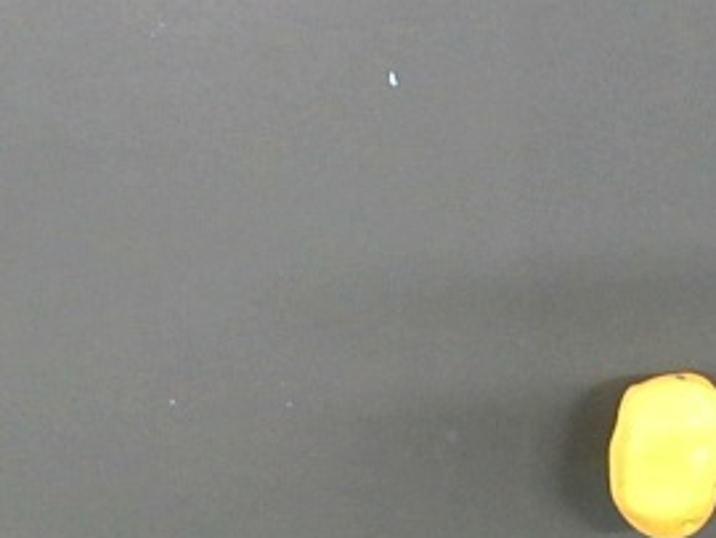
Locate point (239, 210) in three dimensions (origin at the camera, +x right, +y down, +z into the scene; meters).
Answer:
(-0.065, -0.032, 0.565)

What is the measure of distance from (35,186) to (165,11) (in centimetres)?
12.1

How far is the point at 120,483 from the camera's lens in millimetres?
603

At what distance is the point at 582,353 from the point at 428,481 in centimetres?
11.5

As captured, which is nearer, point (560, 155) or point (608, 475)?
point (560, 155)

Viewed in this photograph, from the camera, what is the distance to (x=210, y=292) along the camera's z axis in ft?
1.890

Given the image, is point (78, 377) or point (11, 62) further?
point (78, 377)

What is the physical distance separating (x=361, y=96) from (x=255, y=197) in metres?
0.080

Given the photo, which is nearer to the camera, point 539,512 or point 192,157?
point 192,157

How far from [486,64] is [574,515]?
10.38 inches

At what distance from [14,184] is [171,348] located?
126mm

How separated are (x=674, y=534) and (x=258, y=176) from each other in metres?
0.295

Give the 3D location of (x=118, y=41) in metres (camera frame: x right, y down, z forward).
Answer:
(-0.129, -0.122, 0.546)

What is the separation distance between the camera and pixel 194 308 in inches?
22.77

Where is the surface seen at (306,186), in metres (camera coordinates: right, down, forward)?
(-0.028, -0.045, 0.561)

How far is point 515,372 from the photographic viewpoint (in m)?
0.582

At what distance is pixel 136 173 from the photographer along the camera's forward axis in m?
0.562

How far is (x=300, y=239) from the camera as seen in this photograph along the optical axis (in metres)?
0.568

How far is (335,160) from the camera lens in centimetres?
55.8

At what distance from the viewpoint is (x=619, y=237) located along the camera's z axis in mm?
563

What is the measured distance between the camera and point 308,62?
54.6 centimetres
